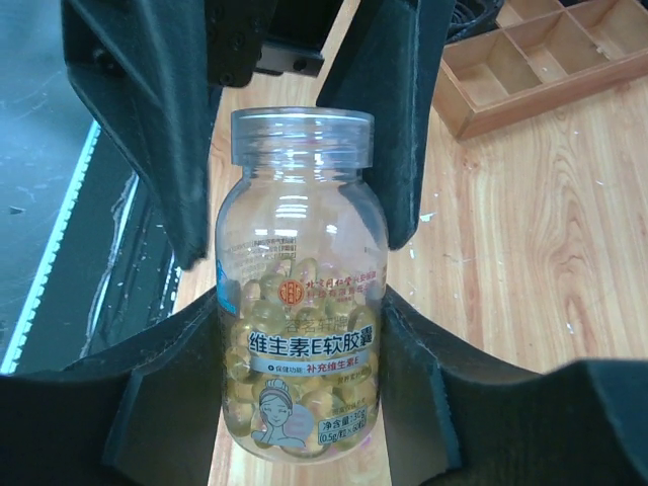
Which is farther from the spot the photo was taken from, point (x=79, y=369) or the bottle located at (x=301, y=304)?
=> The bottle located at (x=301, y=304), I'd say.
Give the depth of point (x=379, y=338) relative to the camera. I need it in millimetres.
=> 120 millimetres from the camera.
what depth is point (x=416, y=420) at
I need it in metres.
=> 0.080 metres, roughly.
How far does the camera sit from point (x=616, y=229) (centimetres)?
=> 38.6 centimetres or so.
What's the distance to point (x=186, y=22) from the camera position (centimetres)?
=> About 8.2 centimetres from the camera.
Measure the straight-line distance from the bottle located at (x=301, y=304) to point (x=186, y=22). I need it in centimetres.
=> About 7.0 centimetres, straight-line.
